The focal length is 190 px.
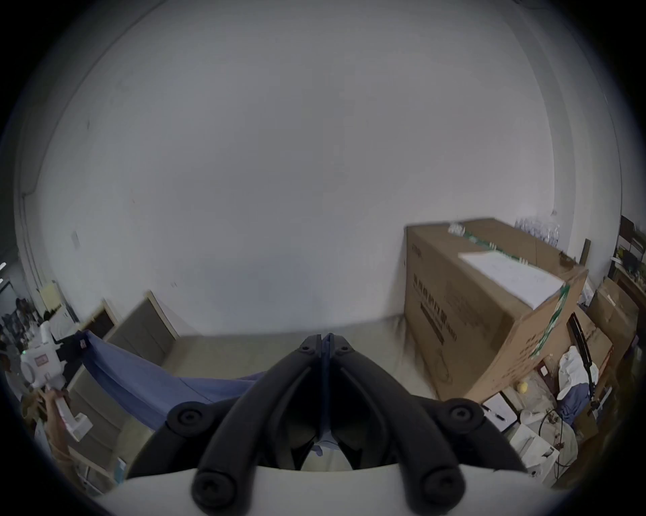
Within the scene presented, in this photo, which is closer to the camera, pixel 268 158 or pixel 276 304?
pixel 268 158

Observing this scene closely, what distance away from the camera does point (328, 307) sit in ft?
3.052

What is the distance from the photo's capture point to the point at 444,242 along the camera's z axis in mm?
565

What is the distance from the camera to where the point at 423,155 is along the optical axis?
2.083 feet

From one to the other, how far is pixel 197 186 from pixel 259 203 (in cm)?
30.4

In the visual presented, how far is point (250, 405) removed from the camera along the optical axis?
0.161 feet

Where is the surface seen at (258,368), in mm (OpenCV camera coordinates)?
(-299, 511, 760)

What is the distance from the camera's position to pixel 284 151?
640 mm

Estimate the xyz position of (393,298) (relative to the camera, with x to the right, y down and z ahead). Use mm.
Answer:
(360, 205, 920)

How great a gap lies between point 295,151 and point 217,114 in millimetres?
387

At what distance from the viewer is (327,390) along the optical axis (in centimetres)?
8.4

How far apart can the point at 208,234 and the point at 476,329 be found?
1018 millimetres

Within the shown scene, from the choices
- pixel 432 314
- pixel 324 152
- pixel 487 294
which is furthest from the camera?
pixel 324 152

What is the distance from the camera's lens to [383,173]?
0.676 meters

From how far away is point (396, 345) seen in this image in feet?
2.540

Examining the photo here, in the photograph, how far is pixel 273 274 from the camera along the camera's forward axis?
33.53 inches

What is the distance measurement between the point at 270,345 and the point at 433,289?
80.1 cm

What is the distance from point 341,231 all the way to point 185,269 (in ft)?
2.655

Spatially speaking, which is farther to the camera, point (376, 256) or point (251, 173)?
point (376, 256)

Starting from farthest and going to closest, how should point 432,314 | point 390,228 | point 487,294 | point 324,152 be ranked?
point 390,228 → point 324,152 → point 432,314 → point 487,294

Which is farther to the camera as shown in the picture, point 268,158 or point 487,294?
point 268,158

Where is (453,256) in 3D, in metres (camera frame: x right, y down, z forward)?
(0.376, -0.006, 0.471)

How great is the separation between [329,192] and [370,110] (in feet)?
1.213
